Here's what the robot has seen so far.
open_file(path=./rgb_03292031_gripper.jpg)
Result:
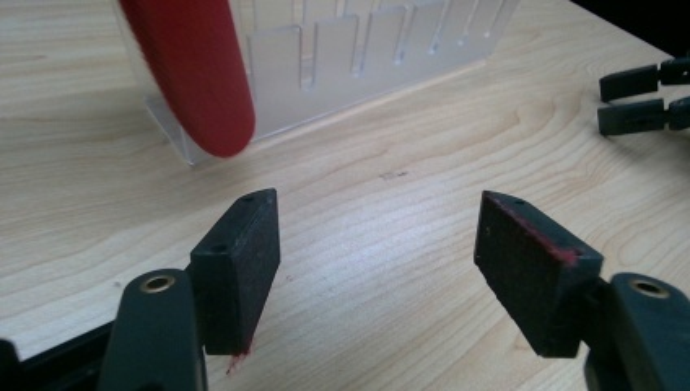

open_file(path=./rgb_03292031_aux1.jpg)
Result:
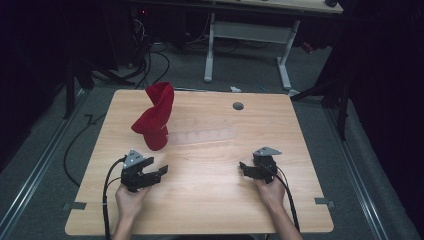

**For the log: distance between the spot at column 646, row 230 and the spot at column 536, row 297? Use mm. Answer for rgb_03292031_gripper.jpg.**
265

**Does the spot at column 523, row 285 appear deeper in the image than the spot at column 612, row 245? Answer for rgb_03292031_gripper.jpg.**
No.

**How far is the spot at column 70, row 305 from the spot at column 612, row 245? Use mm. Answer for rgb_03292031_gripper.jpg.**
324

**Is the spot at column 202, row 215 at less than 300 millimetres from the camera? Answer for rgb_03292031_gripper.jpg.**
Yes.

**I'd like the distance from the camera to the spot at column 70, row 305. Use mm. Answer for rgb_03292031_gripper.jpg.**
150

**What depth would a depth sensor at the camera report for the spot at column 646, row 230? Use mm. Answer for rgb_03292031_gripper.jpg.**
266

